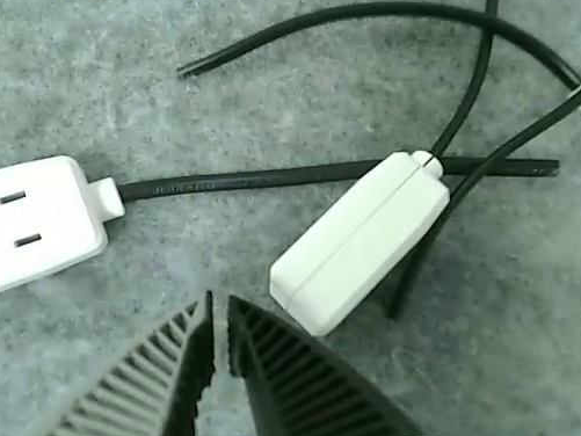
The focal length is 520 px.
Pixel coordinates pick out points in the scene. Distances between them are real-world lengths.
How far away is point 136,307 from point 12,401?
0.144 feet

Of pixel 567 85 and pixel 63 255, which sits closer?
pixel 63 255

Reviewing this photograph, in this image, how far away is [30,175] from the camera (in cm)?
13.7

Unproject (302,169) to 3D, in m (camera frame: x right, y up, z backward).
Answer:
(0.003, 0.014, -0.157)

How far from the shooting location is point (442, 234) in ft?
0.519

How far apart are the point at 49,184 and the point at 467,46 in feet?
0.426

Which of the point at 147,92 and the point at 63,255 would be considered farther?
the point at 147,92

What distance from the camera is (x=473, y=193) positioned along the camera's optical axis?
0.526ft

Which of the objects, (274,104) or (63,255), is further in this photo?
(274,104)

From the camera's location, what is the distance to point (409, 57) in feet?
0.541

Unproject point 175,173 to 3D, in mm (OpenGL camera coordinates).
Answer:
(-35, 14, -158)

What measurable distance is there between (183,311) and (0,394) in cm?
7.4

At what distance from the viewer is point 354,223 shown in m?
0.129

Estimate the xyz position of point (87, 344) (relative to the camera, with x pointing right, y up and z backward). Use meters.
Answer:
(-0.059, -0.037, -0.151)

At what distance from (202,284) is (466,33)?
11.2 cm

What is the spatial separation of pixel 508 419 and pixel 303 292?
3.01 inches

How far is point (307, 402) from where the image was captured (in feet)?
0.300

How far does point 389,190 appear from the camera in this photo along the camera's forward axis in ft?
0.433

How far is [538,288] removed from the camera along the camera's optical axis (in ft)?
0.516

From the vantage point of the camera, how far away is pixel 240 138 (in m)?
0.160
